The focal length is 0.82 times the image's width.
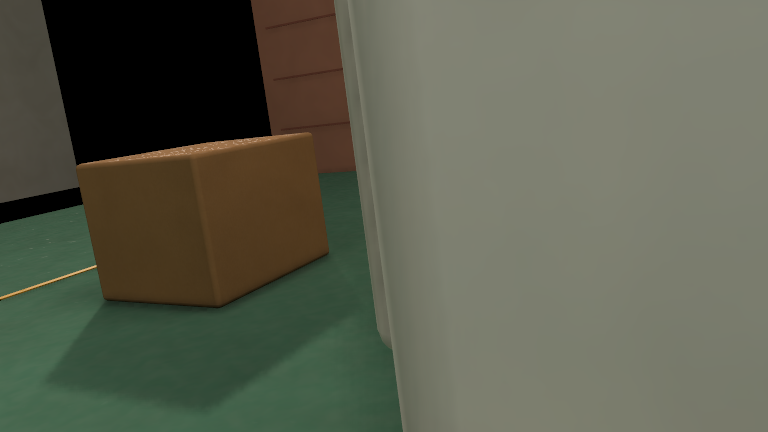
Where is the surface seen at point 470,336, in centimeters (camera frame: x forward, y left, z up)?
(25.7, -3.5, -4.9)

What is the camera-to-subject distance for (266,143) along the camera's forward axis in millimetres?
1867

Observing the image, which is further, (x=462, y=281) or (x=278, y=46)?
(x=278, y=46)

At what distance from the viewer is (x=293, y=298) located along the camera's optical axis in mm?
1705

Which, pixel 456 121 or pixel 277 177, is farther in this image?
pixel 277 177

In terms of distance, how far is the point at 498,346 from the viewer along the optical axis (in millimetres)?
252

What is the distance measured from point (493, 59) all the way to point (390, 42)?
4.4 centimetres

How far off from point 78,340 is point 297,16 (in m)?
3.485

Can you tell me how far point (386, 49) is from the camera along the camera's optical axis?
25.1cm

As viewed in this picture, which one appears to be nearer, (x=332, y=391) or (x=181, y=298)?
(x=332, y=391)

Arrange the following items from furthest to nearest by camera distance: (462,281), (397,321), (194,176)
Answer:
(194,176)
(397,321)
(462,281)

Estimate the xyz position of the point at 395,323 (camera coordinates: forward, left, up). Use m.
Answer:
(0.293, -0.005, -0.050)

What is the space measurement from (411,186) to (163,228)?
1584 mm

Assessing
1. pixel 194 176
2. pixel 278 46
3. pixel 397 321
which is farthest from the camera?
pixel 278 46

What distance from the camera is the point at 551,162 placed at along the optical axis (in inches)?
8.88

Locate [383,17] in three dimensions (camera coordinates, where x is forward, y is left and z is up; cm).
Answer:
(24.8, 0.0, 7.8)

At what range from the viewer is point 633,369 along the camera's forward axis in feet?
0.748

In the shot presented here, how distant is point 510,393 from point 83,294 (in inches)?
81.11

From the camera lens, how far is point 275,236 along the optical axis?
189.3 centimetres

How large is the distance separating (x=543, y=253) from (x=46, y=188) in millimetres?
6733

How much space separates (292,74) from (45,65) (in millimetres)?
2967

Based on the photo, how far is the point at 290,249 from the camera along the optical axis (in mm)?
1956

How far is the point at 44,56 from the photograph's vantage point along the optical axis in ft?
19.998
